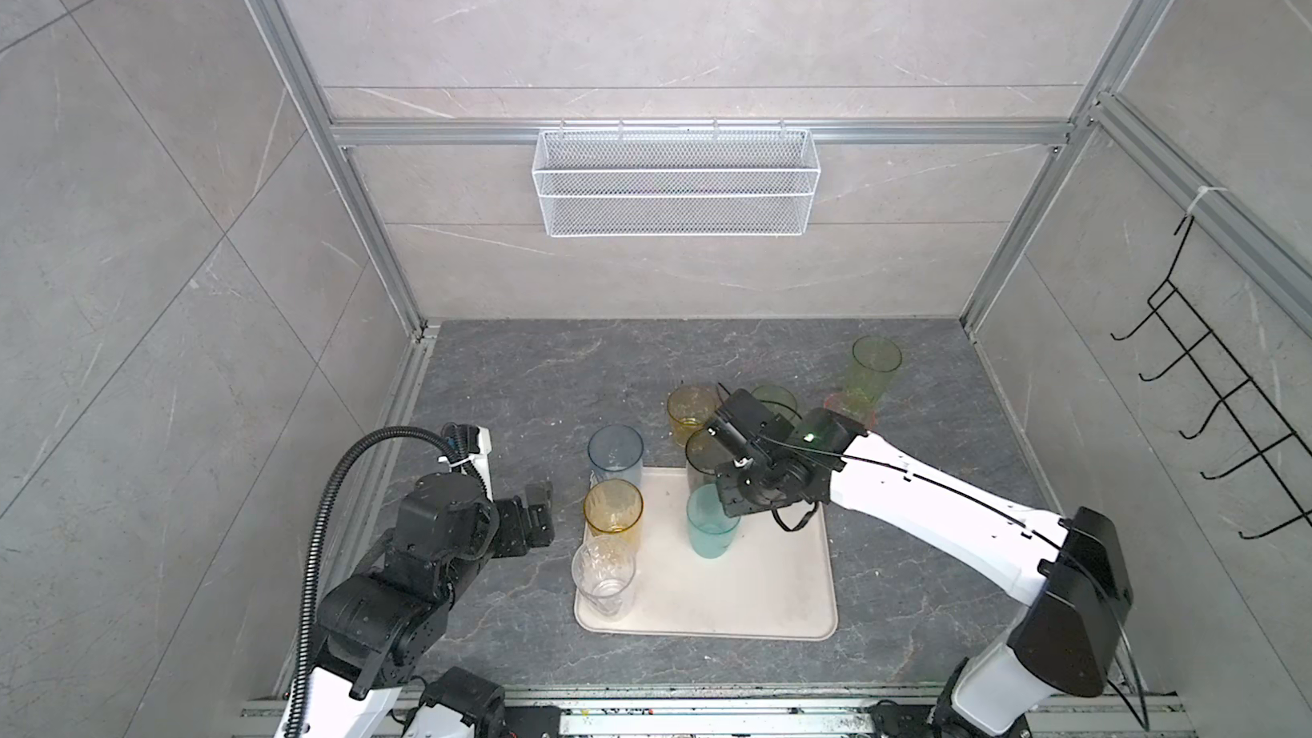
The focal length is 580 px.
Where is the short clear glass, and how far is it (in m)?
(603, 563), 0.849 m
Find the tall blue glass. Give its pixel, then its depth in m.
(616, 444), 0.874 m
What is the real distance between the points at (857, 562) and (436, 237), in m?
0.938
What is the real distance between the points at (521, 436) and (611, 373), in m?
0.213
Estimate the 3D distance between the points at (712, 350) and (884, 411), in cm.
35.1
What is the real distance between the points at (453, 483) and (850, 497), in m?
0.357
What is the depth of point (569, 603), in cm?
85.8
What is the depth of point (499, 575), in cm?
89.0
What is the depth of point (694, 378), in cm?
114.1
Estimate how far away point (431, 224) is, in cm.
109.1
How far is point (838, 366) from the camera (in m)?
1.159
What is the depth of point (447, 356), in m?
1.186
